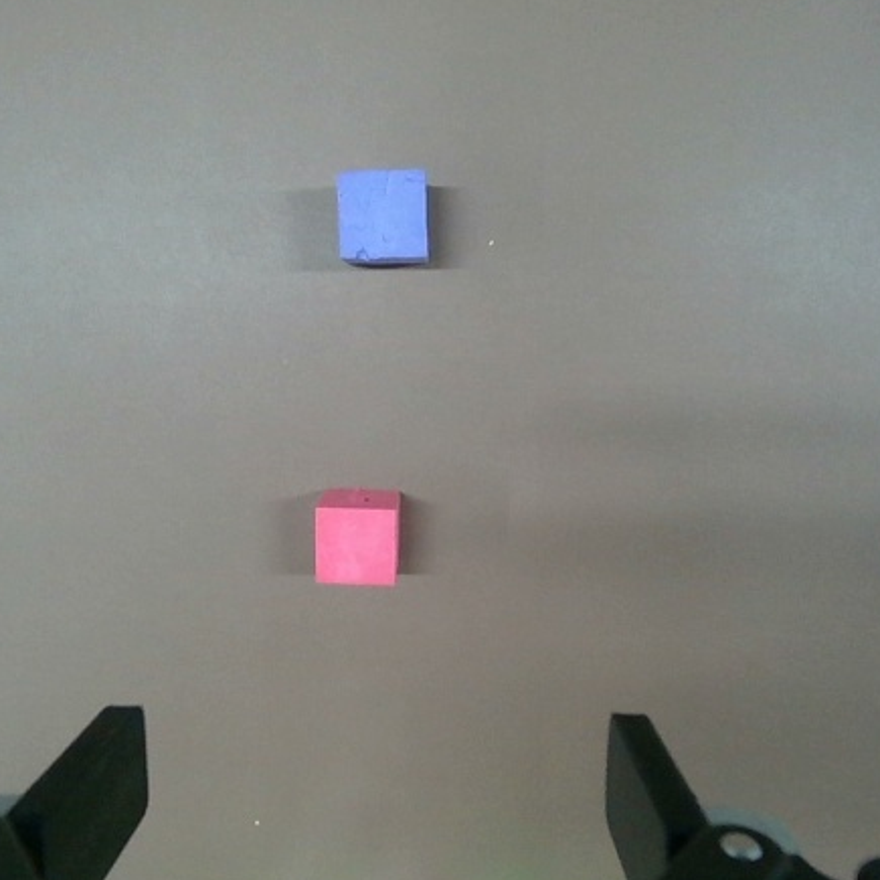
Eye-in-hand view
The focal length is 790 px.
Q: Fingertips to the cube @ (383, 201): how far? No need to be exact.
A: about 45 cm
